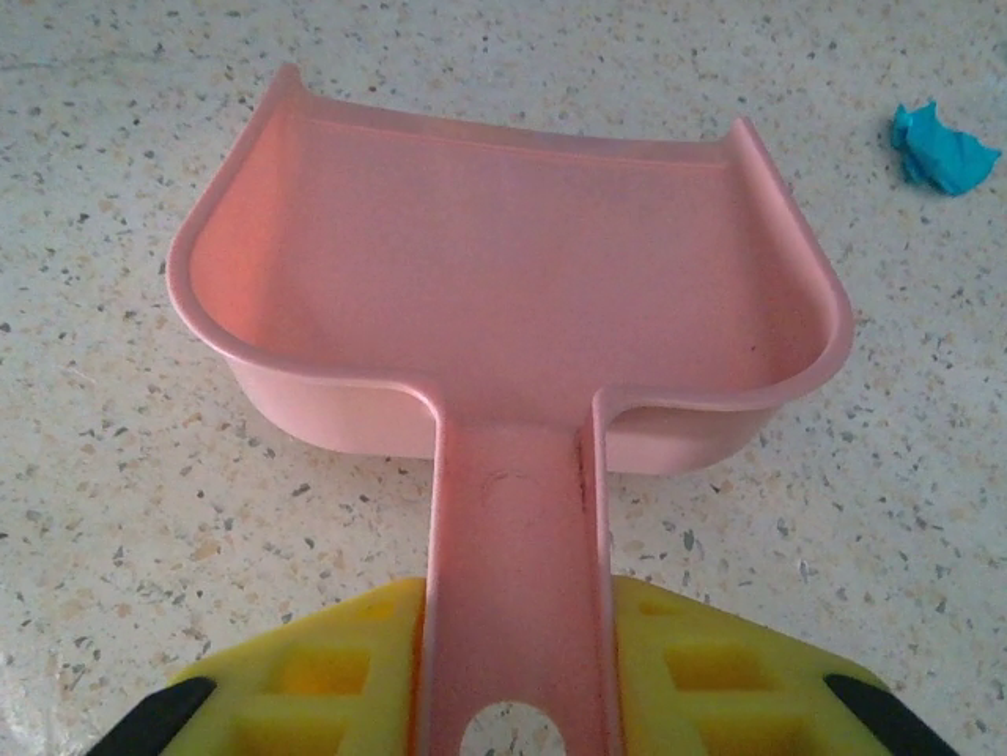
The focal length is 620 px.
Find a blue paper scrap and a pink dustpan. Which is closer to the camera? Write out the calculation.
Blue paper scrap: at (941, 156), depth ≈ 20.8 cm
Pink dustpan: at (537, 311), depth ≈ 15.8 cm
Comparison: 15.8 < 20.8
Closer: pink dustpan
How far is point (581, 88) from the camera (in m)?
0.208
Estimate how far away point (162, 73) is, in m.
0.188
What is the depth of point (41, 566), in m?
0.135
